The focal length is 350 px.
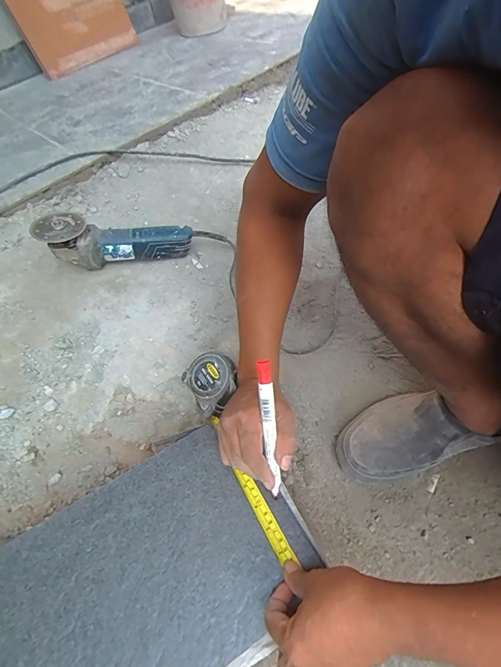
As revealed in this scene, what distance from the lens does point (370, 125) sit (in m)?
0.216

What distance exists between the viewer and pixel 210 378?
1.513ft

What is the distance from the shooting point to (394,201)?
8.48 inches

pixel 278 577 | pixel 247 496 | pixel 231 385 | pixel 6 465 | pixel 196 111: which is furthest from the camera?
pixel 196 111

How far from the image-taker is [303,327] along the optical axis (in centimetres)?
63.8

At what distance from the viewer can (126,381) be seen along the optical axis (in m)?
0.571

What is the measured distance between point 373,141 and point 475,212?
0.075 metres

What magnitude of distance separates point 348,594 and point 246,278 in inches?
12.56

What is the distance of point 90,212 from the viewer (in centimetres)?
82.9

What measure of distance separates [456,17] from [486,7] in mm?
19

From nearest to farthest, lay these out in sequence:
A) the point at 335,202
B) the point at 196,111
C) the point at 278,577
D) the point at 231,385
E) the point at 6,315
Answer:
the point at 335,202 → the point at 278,577 → the point at 231,385 → the point at 6,315 → the point at 196,111

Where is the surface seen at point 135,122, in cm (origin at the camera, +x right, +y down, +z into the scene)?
(-32.0, -58.8, 96.6)

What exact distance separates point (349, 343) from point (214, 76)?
95.7 centimetres

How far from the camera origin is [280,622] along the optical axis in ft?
0.978

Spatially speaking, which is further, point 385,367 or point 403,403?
point 385,367

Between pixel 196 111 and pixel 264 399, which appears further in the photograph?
pixel 196 111

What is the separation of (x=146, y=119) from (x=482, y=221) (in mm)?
1017

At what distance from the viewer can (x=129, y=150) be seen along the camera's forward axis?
0.887 m

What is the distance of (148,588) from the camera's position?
363 millimetres

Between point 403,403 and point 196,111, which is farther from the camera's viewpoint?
point 196,111

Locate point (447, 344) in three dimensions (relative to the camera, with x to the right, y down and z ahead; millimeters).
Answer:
(182, 10, 320)

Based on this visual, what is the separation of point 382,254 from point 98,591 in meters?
0.433

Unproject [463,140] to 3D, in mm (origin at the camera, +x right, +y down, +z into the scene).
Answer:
(118, -107, 192)
